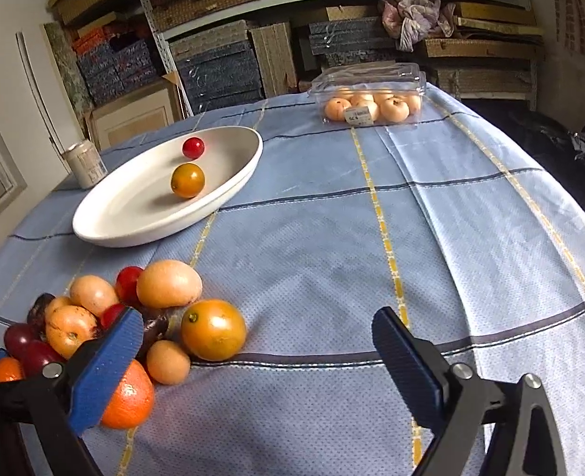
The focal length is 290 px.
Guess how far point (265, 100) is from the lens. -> 58.2 centimetres.
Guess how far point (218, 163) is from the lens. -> 36.7 centimetres.
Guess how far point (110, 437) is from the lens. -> 12.3 centimetres.
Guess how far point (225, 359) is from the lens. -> 16.2 centimetres.
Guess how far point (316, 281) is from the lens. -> 20.1 centimetres.
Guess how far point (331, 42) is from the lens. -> 107.3 centimetres.
